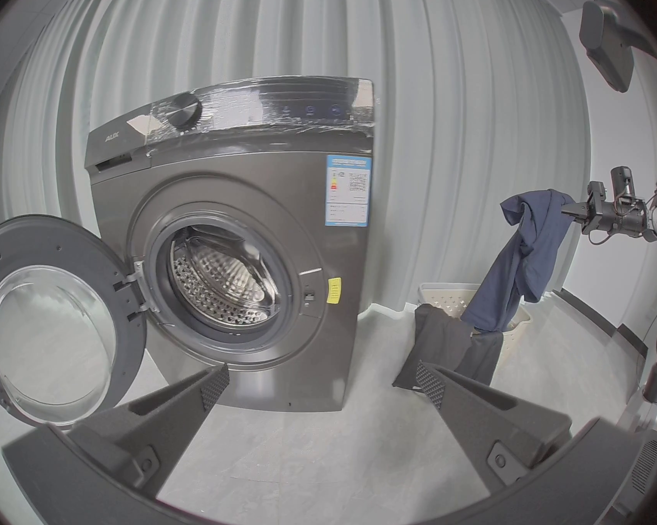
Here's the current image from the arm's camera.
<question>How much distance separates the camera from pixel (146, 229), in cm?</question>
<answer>30 centimeters</answer>
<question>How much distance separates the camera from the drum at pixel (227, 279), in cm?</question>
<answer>65 centimeters</answer>
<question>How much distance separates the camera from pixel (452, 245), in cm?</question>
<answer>101 centimeters</answer>
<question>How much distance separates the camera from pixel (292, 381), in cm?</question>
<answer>47 centimeters</answer>
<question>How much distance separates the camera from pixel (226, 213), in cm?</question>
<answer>31 centimeters</answer>
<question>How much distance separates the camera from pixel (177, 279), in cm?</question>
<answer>42 centimeters</answer>
